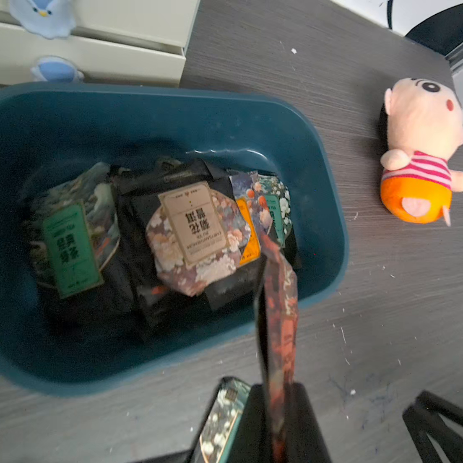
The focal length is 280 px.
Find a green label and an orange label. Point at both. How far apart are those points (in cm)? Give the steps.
Green label: at (67, 240), depth ≈ 17.5 cm
Orange label: at (249, 257), depth ≈ 22.8 cm
Offset across the image ≈ 11.0 cm
Depth offset = 22.8 − 17.5 = 5.3 cm
Distance = √(offset across the image² + depth offset²) = √(11.0² + 5.3²) = 12.2 cm
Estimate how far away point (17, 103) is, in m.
0.156
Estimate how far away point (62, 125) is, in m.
0.186
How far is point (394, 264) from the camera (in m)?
0.376
